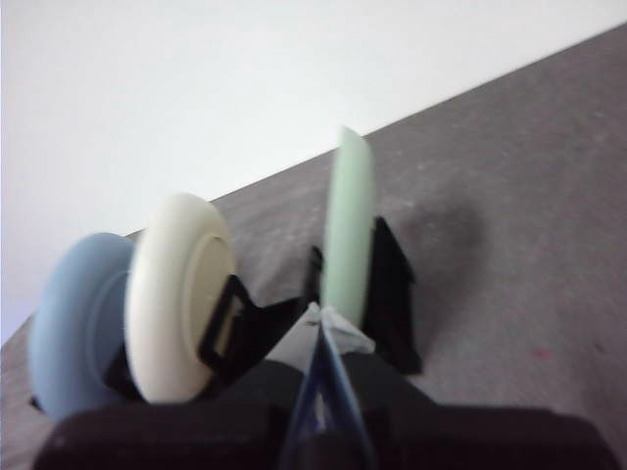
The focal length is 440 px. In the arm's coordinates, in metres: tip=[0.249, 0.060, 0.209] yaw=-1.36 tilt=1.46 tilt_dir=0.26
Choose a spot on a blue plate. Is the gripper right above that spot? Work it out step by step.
Blue plate: at (76, 333)
Spot straight below the gripper: below the picture
Gap right in the picture ≈ -0.274 m
Gap up in the picture ≈ 0.204 m
Picture right, in the arm's axes = (cos(yaw), sin(yaw)) = (cos(-1.36), sin(-1.36)) = (0.209, -0.978)
Picture up, in the arm's axes = (-sin(yaw), cos(yaw)) = (0.978, 0.209)
Move = gap right × picture right + gap up × picture up = -0.274 × (0.209, -0.978) + 0.204 × (0.978, 0.209) = (0.142, 0.311) m
Target = tip + move = (0.249, 0.060) + (0.142, 0.311) = (0.391, 0.371) m
Length of the move = √(0.142² + 0.311²) = 0.342 m
Lined up (within 0.02 m)? 0.342 ≥ 0.02, so no
